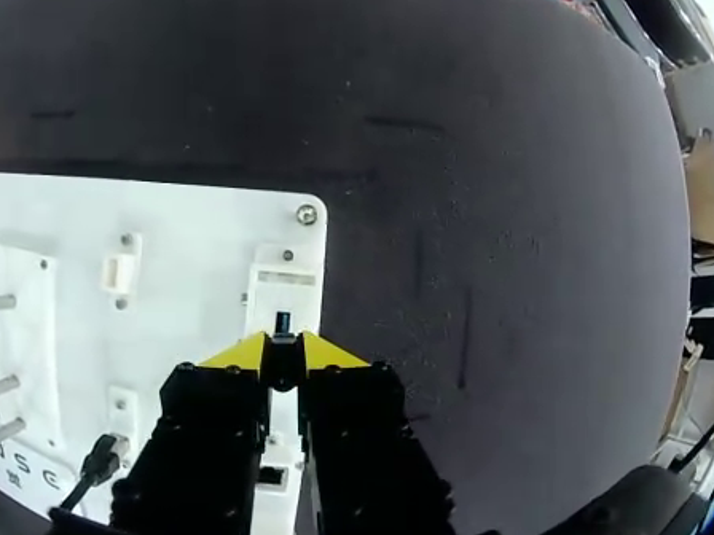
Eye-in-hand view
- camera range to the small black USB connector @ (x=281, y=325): 12.7 centimetres
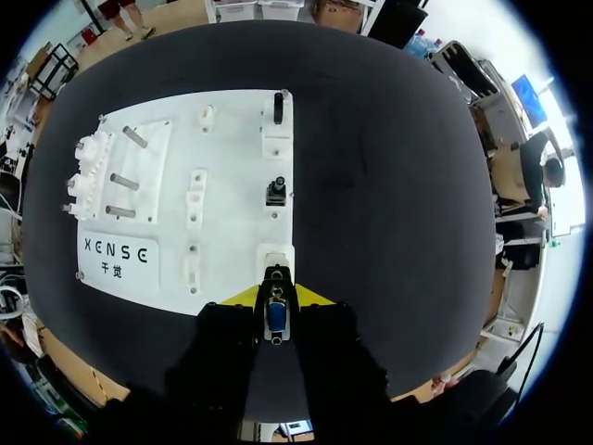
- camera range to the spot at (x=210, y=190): 18.0 centimetres
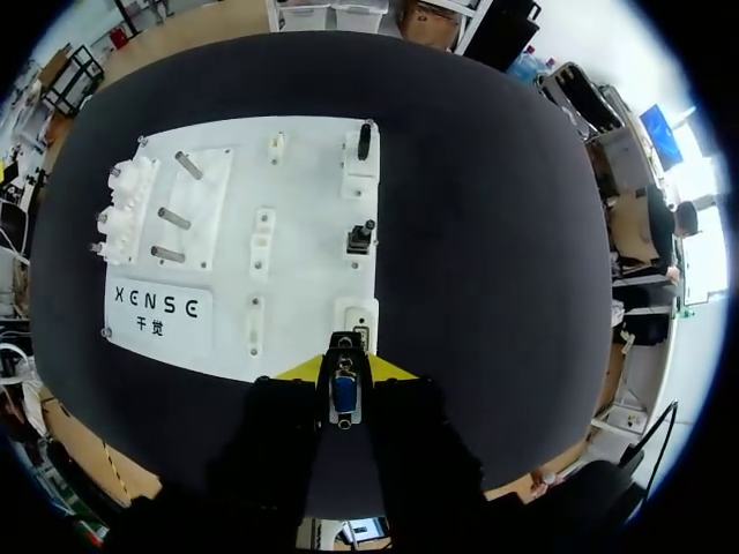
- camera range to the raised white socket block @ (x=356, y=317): 13.6 centimetres
